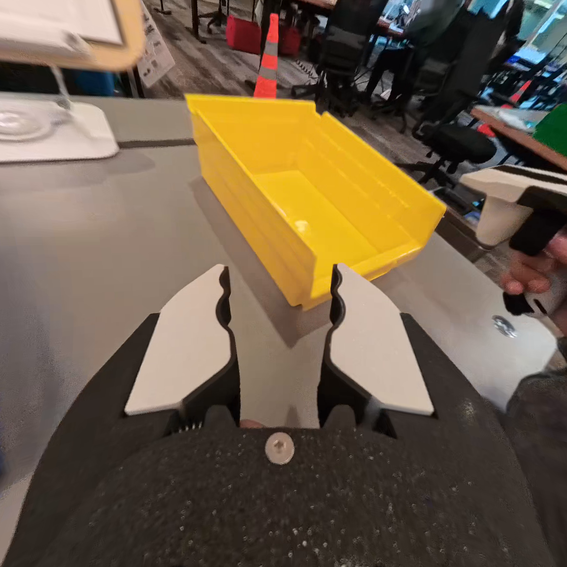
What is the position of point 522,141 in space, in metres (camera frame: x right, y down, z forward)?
(1.053, -0.626, 1.049)

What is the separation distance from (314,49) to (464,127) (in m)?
1.539

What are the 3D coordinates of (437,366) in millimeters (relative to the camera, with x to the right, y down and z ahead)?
(46, 25, 71)

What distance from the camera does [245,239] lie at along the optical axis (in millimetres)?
320

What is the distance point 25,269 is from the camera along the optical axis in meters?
0.228

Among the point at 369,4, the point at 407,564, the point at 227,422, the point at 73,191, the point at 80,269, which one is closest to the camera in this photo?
the point at 407,564

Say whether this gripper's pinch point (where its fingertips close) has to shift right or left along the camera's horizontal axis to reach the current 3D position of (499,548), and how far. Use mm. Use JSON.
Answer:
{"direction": "right", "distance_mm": 36}

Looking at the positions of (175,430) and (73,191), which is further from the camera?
(73,191)

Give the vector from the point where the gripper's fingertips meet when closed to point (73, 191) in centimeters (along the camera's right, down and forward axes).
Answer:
(-26.1, -10.5, 15.4)

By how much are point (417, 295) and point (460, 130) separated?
208.5 centimetres

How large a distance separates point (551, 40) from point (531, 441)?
713.8 centimetres

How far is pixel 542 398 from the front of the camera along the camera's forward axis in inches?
9.54

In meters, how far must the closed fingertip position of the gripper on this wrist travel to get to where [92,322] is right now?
0.191

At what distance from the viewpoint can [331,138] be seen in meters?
0.383

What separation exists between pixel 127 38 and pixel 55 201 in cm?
20.4

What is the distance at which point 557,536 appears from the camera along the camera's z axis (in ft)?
0.617

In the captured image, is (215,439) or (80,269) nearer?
(215,439)

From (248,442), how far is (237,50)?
470.0cm

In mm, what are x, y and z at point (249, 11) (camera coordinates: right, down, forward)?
(-638, -5089, 4448)

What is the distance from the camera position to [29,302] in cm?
21.2

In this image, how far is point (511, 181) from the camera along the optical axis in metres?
0.198

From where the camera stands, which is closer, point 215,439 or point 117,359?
point 215,439

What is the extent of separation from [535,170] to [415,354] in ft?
0.949

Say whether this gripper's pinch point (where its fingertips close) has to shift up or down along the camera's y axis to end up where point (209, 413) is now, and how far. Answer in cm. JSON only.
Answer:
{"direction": "down", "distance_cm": 4.1}

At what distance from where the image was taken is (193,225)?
31.3 cm

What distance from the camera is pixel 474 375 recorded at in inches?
11.01

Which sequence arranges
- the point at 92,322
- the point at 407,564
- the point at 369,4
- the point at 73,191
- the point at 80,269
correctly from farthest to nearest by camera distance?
1. the point at 369,4
2. the point at 73,191
3. the point at 80,269
4. the point at 92,322
5. the point at 407,564
